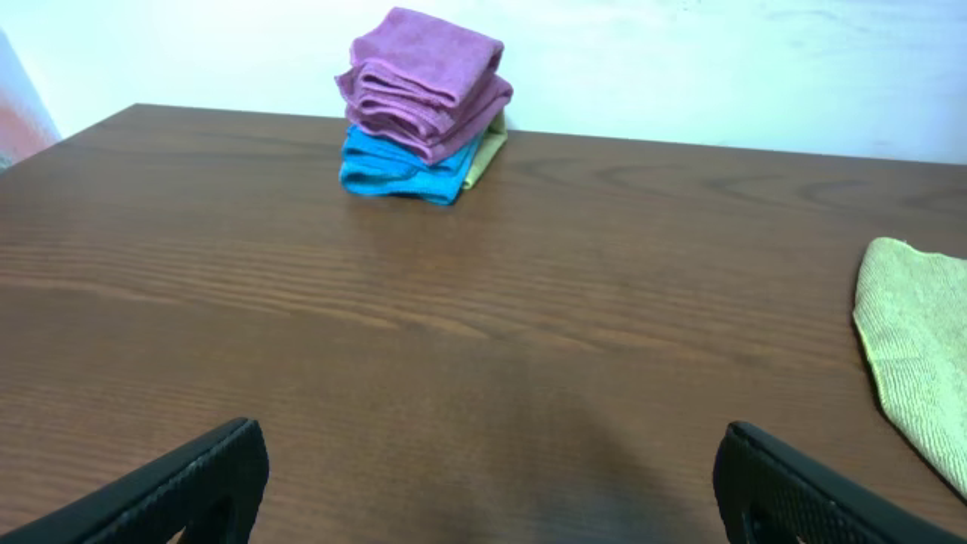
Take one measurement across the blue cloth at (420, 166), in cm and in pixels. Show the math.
Actual size ≈ 11.5 cm
Edges: (344, 162), (467, 169)
Size in pixels = √((467 − 344)² + (169 − 162)²) = 123 px
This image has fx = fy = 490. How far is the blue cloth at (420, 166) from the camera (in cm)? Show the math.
Depth = focal length × actual size / size in pixels = 490 × 11.5 / 123 = 45.8 cm
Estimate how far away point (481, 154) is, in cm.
51.9
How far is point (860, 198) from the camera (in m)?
0.492
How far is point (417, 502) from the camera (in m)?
0.242
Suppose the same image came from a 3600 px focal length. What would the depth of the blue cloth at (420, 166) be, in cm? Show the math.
Depth = focal length × actual size / size in pixels = 3600 × 11.5 / 123 = 336.6 cm
